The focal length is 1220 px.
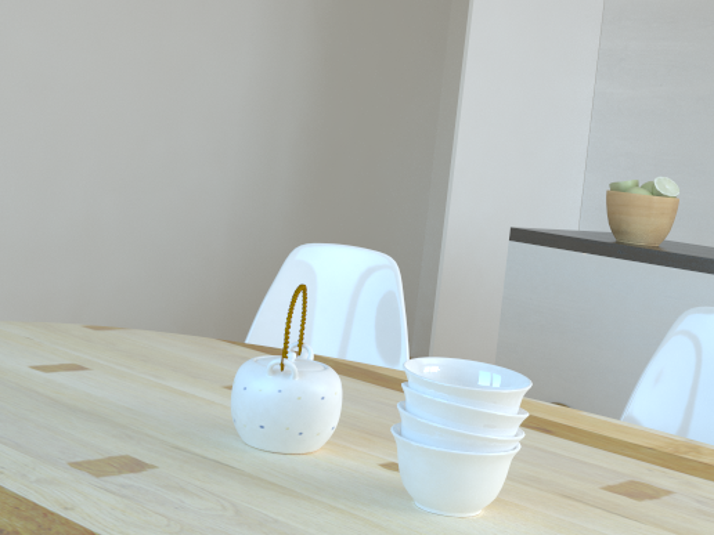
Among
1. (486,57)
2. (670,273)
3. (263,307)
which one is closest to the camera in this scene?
(263,307)

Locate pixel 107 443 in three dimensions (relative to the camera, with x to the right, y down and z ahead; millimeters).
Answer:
(-311, 217, 1570)

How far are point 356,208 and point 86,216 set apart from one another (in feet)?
5.53

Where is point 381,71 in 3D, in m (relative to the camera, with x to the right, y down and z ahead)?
(0.13, -1.04, 6.41)

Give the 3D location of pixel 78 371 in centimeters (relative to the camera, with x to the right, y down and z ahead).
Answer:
(-44, 16, 198)

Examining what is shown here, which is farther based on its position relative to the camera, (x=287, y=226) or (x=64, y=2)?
(x=287, y=226)

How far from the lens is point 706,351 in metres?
2.43

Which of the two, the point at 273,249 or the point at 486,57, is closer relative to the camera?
the point at 486,57

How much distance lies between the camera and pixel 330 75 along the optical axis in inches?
241

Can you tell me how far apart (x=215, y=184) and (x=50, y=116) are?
3.12 ft

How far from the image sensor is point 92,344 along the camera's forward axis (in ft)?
7.26

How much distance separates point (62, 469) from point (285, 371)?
31 centimetres

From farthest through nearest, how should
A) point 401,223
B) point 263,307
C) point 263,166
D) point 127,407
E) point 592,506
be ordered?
point 401,223 > point 263,166 > point 263,307 > point 127,407 > point 592,506

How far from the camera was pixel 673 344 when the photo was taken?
2467 millimetres

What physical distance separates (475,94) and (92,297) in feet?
6.06

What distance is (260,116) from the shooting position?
582 cm

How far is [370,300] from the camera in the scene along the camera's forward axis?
2835mm

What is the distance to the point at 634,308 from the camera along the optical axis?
333 centimetres

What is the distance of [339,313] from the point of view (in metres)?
2.85

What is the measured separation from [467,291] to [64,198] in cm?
170

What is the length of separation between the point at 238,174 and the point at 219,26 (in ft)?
2.32

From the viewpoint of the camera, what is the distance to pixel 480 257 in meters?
5.00

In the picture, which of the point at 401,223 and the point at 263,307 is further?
the point at 401,223
